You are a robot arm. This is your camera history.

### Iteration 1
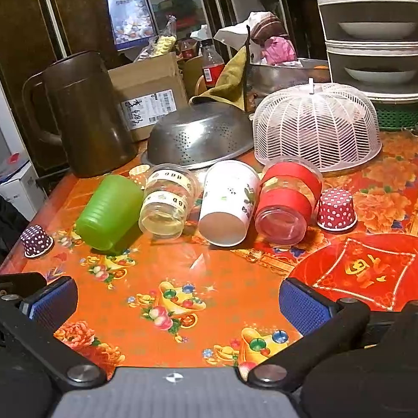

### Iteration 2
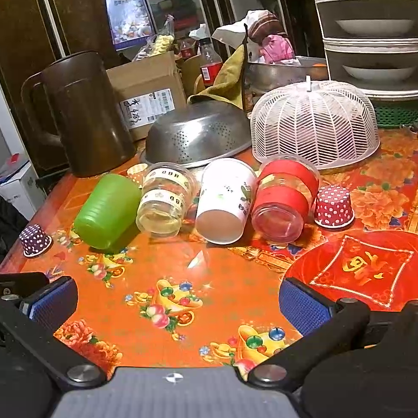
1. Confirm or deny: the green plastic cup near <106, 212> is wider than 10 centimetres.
No.
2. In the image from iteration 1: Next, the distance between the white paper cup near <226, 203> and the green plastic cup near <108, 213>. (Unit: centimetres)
~13.9 centimetres.
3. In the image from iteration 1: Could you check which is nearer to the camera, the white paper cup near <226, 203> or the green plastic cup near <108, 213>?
The white paper cup.
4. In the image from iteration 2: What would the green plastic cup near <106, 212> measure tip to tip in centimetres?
~9.4 centimetres.
